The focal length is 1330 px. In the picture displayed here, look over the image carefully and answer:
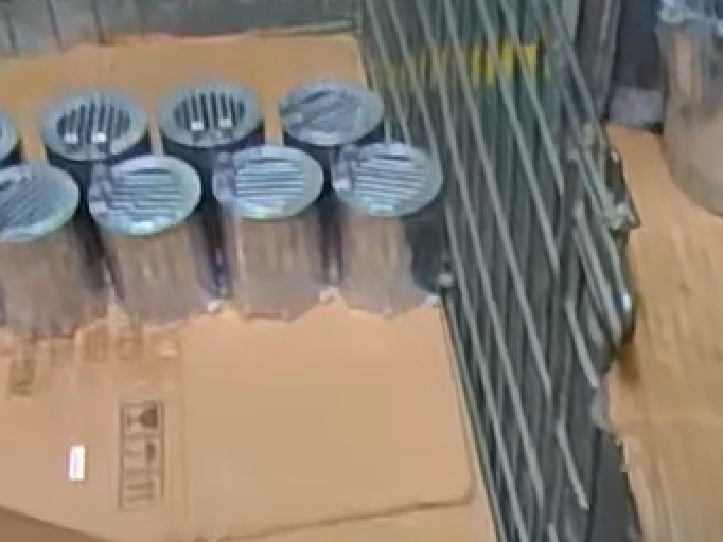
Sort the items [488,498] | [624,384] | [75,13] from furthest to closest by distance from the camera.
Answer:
[75,13], [488,498], [624,384]

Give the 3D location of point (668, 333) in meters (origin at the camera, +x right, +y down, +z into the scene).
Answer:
(0.137, 0.028, 0.585)

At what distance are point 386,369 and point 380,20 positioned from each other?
388 mm

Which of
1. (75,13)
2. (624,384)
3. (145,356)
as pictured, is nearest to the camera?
(624,384)

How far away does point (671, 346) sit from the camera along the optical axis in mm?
578

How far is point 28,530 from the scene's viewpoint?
1.338ft

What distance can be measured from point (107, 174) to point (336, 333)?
24.4 centimetres

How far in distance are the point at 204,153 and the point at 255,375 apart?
255 millimetres

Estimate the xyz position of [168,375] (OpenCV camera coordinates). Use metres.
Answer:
(-0.154, 0.085, 1.089)

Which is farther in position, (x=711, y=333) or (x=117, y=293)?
(x=117, y=293)

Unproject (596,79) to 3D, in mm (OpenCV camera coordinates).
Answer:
(122, -100, 687)

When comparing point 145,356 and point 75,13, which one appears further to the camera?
point 75,13

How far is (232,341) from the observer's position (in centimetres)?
124.4

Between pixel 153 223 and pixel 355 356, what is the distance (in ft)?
0.77

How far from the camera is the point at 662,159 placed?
2.198ft

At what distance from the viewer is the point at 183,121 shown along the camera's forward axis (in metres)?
1.13

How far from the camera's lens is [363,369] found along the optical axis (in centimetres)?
119.8

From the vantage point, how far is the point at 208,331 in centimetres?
124.5

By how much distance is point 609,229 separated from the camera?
53.0 cm

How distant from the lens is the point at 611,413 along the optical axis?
0.56 metres

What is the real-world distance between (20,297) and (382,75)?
493 mm

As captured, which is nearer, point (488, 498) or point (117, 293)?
point (488, 498)

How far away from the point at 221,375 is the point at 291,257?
249 millimetres
